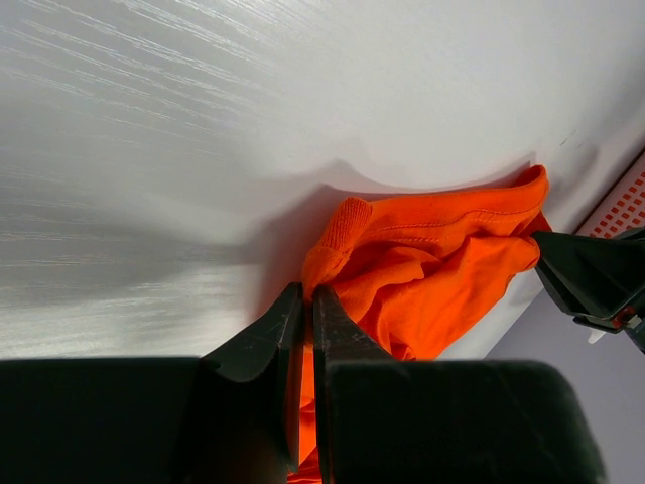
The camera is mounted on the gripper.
Q: how far away is the orange cloth seen at (443, 253) from the camera in this shot
A: About 22.1 centimetres
Q: Depth estimate for the spot at (349, 184), please.
A: About 15.2 centimetres
Q: camera to the spot at (126, 341) distance pls
A: About 12.7 centimetres
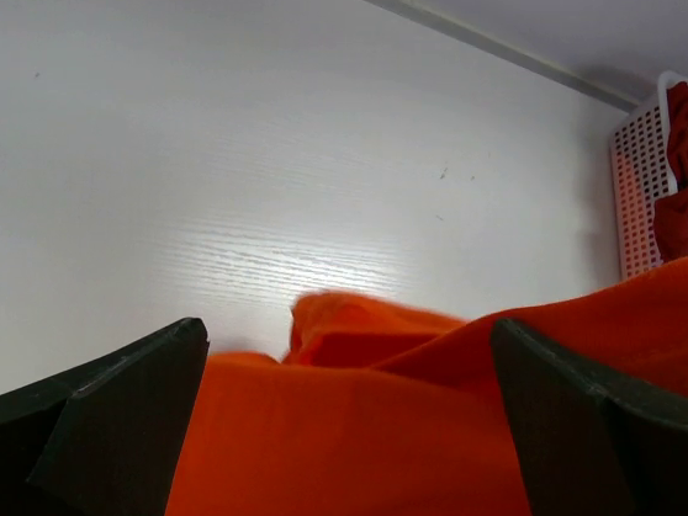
Q: how far away is the white latticed basket seen at (640, 181) from the camera in this shot
A: About 62.1 centimetres
Q: Depth estimate for the spot at (591, 227), please.
A: About 64.4 centimetres
Q: camera to the spot at (504, 85) distance pls
A: About 62.7 centimetres
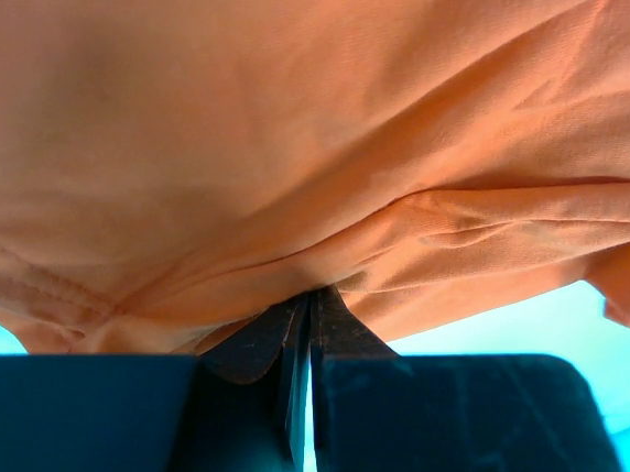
Q: how far away is the cloth seen at (324, 130) from the camera in this shot
A: About 9.2 centimetres
Q: Depth estimate for the spot at (106, 324), please.
A: About 12.3 centimetres
Q: camera to the spot at (215, 56) distance pls
A: About 7.8 centimetres
